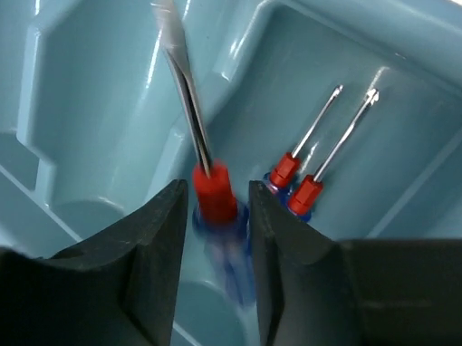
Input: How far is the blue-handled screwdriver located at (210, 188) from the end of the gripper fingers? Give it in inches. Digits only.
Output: 0.1
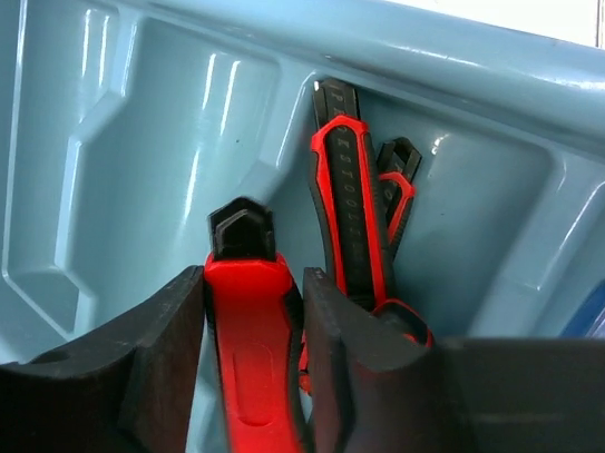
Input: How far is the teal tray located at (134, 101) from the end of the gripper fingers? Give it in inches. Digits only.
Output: 6.6
